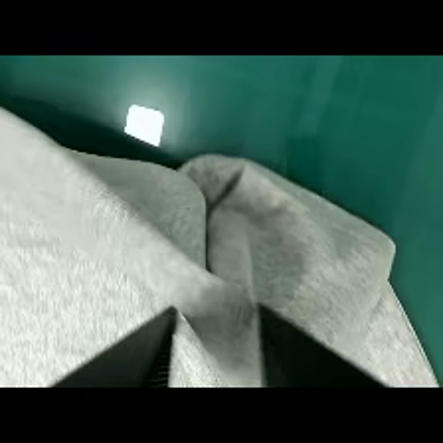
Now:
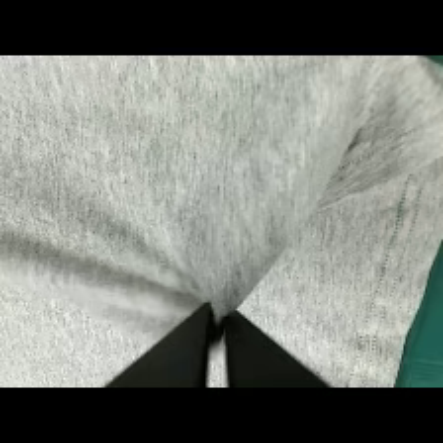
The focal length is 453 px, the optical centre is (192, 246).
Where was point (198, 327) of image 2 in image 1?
on the gripper
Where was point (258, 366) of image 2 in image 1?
on the gripper
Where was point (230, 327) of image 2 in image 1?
on the gripper
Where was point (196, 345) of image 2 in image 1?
on the gripper
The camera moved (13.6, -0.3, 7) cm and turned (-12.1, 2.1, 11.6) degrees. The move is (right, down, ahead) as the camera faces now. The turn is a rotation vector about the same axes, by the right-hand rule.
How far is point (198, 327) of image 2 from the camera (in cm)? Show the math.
In image 1: it moves with the camera, so can't triangulate
Estimated depth ≈ 14.4 cm
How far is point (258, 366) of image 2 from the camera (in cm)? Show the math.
In image 1: it moves with the camera, so can't triangulate
Estimated depth ≈ 11.5 cm
